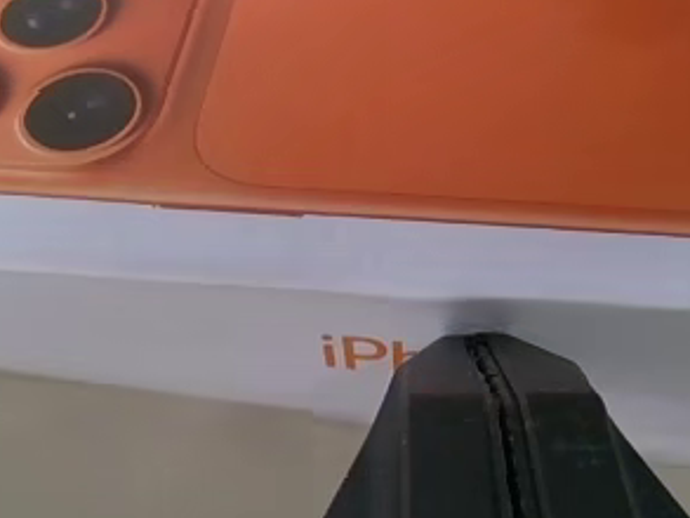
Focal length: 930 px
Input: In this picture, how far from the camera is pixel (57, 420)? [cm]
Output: 12.0 centimetres
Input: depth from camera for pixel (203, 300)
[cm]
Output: 9.8 centimetres
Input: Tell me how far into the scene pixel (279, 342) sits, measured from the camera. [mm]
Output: 103 millimetres
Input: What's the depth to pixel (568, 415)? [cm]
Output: 7.2 centimetres
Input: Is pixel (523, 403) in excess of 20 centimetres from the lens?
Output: no
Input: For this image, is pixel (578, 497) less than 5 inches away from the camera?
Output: yes
